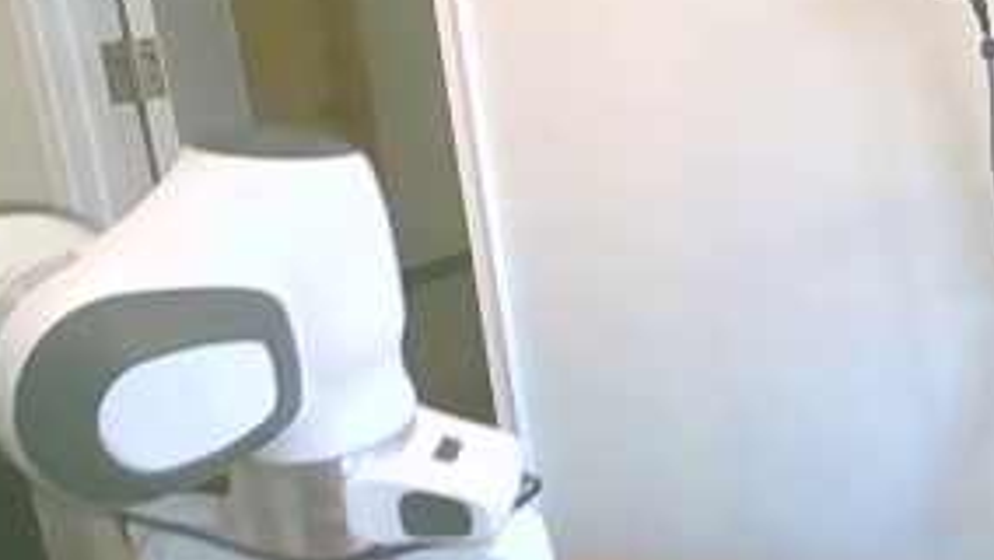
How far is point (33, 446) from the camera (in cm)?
49.9
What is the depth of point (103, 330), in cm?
49.7
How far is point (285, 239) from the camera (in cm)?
54.1
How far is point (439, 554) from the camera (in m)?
0.61
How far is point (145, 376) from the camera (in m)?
0.50
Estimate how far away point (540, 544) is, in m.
0.63
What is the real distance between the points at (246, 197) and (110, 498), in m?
0.13
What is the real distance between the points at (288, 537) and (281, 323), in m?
0.11
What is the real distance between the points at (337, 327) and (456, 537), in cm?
10.7
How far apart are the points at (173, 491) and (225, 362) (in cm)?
5.5
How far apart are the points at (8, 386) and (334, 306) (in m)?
0.13
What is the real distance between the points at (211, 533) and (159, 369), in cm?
15.1
